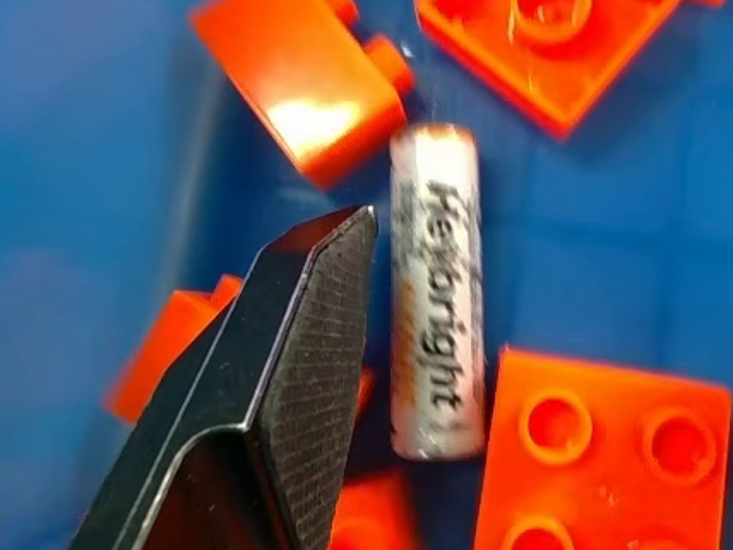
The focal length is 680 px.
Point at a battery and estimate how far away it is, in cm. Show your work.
Location: (437, 396)
Edges: (437, 124), (437, 458)
Apparent size = 458 - 124 = 334 px
True size ≈ 5.3 cm
Depth = focal length · true size / apparent size = 680 · 5.3 / 334 = 10.8 cm
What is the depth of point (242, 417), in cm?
5.9
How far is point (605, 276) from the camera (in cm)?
12.0
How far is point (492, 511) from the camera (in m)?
0.096
